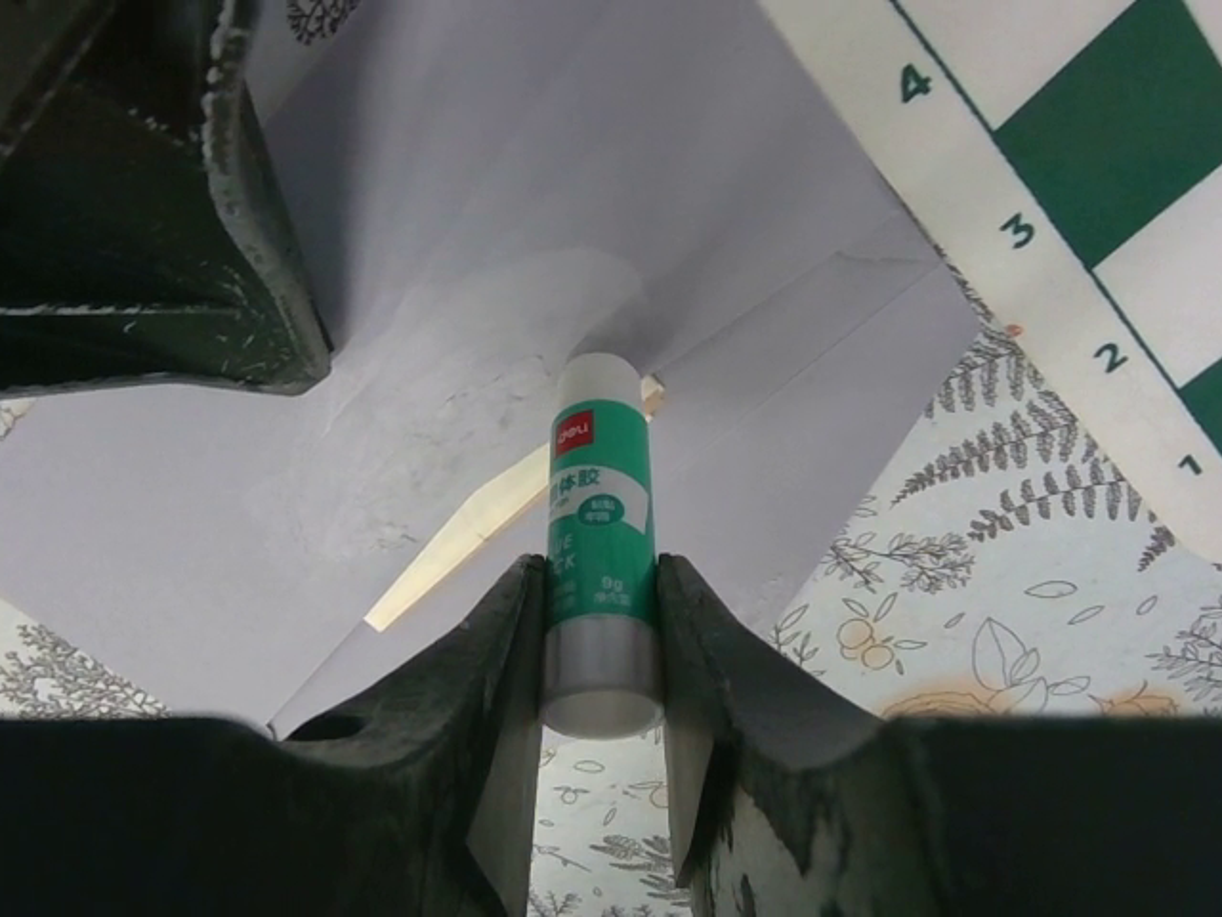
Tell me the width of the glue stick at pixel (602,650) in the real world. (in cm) About 2 centimetres
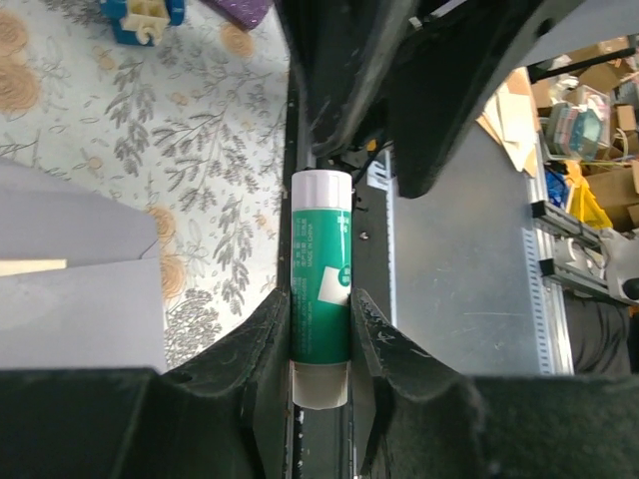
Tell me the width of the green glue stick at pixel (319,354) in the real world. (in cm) About 2 centimetres
